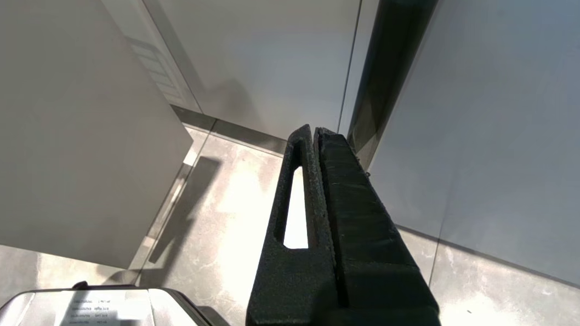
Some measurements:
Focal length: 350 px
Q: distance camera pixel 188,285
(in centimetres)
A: 76.5
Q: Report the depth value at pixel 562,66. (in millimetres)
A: 263
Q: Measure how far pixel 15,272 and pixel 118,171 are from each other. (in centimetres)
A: 48.1
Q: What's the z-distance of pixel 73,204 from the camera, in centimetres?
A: 47.4
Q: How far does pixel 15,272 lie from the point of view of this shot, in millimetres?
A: 786
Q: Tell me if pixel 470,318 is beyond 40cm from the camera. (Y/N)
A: Y
